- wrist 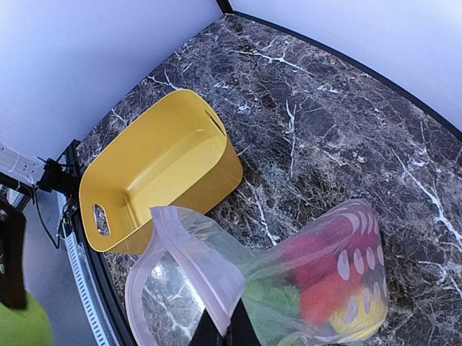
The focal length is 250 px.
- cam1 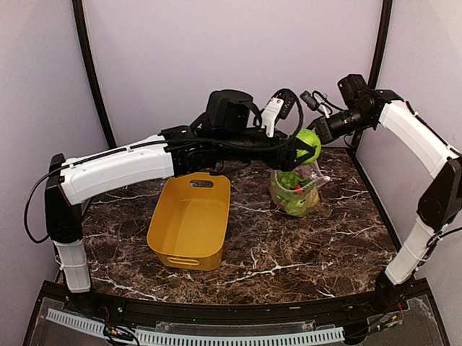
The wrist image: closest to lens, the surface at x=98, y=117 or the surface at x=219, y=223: surface at x=219, y=223
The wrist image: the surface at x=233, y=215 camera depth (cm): 42.6
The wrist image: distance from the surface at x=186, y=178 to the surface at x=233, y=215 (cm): 13.2
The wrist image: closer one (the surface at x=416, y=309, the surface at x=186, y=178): surface at x=416, y=309
